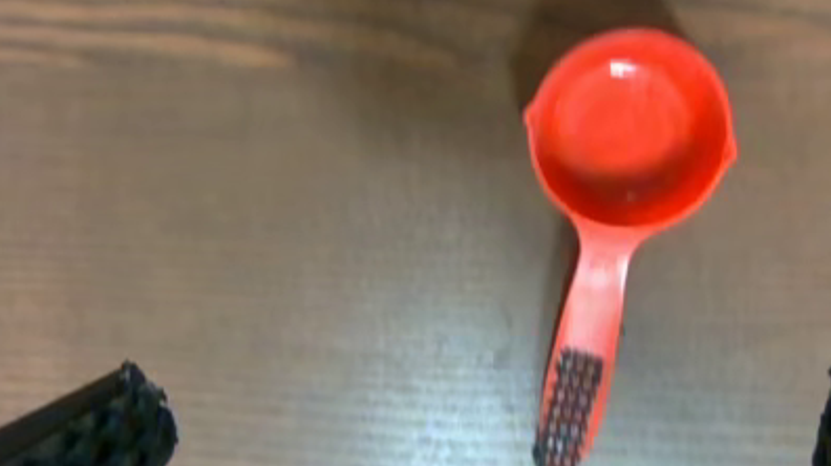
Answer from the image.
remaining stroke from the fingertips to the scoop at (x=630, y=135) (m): 0.154
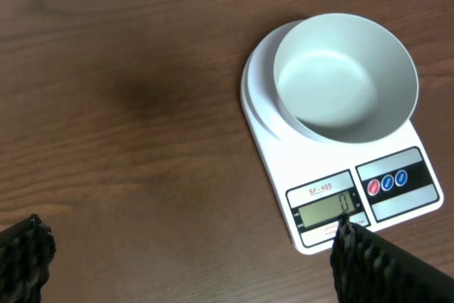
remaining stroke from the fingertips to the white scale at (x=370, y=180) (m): 0.176
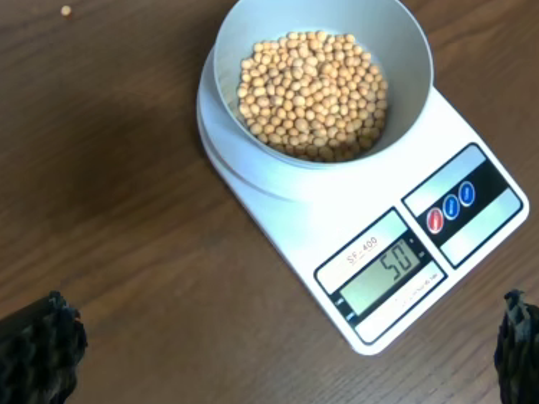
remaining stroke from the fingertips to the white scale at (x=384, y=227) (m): 0.173
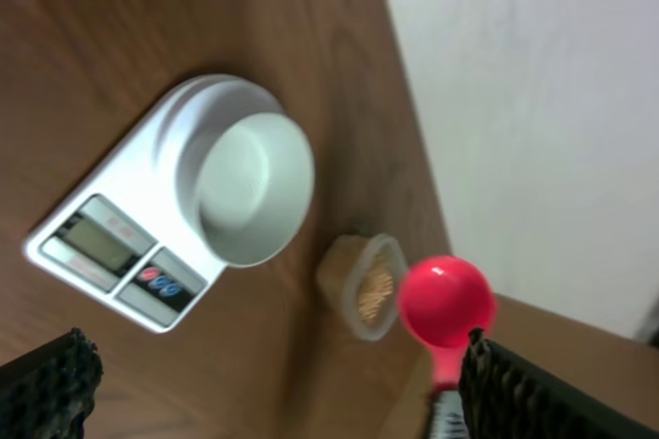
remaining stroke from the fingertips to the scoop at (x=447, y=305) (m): 0.154
